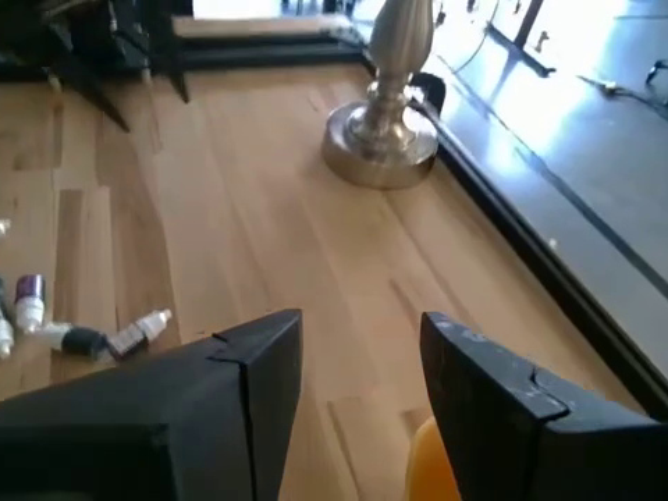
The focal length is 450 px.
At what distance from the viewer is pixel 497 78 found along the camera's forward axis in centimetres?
267.5

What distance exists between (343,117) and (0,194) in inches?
13.86

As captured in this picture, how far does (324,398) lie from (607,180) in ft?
7.247

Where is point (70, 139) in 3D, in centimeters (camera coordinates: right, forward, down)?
(-28.5, 47.8, -12.0)

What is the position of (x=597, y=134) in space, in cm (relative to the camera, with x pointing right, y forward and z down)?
(137.4, 235.8, -60.6)

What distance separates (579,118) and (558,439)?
282.5 centimetres

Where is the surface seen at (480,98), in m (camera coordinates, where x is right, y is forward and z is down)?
(0.807, 2.486, -0.839)

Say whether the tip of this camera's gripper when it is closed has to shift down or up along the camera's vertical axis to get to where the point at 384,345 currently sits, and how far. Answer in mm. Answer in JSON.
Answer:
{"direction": "down", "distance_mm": 57}

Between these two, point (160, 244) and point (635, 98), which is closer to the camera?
point (160, 244)

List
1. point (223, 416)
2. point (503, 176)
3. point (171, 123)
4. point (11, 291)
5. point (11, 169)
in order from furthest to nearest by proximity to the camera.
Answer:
point (503, 176)
point (171, 123)
point (11, 169)
point (11, 291)
point (223, 416)

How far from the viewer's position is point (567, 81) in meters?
2.745

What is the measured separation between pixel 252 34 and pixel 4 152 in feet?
1.258

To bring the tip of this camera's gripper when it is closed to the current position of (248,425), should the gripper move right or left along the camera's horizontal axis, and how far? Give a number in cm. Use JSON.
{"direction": "left", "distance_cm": 2.0}

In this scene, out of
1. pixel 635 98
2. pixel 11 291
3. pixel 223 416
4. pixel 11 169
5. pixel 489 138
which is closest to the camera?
pixel 223 416

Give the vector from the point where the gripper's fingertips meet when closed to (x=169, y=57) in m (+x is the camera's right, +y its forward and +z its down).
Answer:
(-0.116, 0.180, -0.144)

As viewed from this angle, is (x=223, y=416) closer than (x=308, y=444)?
Yes

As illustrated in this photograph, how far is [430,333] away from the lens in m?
0.098

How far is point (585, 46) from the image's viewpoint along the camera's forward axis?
308.4cm

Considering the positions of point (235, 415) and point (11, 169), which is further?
point (11, 169)

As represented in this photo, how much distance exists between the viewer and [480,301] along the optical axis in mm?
398

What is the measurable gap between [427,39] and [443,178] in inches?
6.02

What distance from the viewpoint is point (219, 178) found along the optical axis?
465 mm

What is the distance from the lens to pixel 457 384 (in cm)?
8.3

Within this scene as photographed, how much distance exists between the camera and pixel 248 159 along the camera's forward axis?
19.43 inches

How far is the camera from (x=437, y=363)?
0.304 feet

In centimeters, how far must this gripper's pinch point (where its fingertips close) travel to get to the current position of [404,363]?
25.0

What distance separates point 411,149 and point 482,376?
1.433 feet
